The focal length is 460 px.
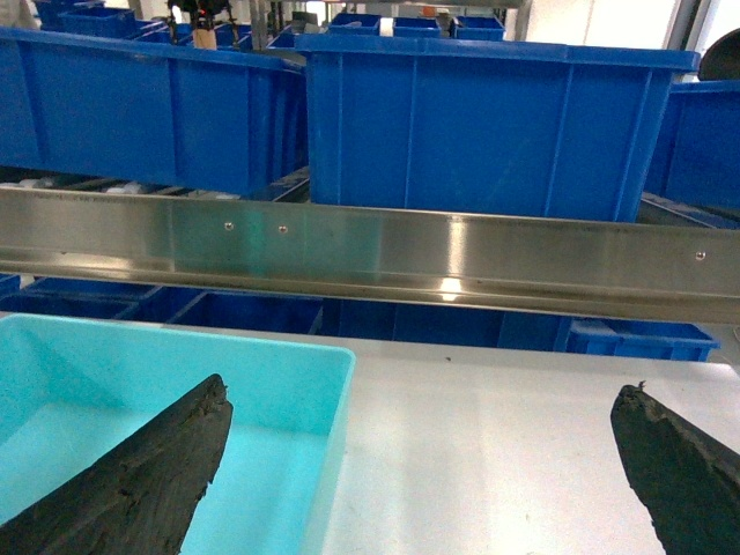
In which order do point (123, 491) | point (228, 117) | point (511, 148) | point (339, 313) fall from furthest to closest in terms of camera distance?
1. point (339, 313)
2. point (228, 117)
3. point (511, 148)
4. point (123, 491)

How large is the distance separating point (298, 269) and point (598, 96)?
12.70 inches

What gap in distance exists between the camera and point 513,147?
430 mm

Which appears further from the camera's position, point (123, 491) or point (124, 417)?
point (124, 417)

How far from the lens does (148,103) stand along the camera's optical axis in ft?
1.896

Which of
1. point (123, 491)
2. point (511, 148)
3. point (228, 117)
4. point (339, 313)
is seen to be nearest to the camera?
point (123, 491)

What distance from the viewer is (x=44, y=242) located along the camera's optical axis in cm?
50.5

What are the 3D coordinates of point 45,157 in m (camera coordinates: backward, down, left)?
(-0.627, -0.178, 0.451)

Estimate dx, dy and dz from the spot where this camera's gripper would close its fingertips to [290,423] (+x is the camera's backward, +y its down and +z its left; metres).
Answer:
(-0.320, 0.099, 0.088)

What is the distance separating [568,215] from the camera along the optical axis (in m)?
0.458

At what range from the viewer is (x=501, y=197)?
0.452m

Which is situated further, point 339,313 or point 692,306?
point 339,313

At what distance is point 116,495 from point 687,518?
91mm

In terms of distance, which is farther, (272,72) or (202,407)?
(272,72)

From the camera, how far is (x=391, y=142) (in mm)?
435

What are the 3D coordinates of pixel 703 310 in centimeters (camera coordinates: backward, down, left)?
(-46.6, 2.2, -32.6)

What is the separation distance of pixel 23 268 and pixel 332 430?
43.9cm

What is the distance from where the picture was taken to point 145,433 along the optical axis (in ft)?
0.258

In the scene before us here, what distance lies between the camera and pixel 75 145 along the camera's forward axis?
0.614 m

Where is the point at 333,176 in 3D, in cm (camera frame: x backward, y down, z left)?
(-45.4, -11.0, 4.4)

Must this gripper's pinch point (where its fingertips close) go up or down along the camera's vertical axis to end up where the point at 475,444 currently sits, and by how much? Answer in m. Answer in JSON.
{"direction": "down", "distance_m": 0.122}

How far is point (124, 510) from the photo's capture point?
0.066m

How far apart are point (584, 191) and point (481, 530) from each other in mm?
316

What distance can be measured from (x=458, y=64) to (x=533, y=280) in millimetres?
216

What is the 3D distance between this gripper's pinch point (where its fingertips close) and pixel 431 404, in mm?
388

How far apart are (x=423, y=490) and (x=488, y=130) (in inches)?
12.68

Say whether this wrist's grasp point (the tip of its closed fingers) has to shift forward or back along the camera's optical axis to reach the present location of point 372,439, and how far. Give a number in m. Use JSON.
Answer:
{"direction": "forward", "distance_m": 0.330}
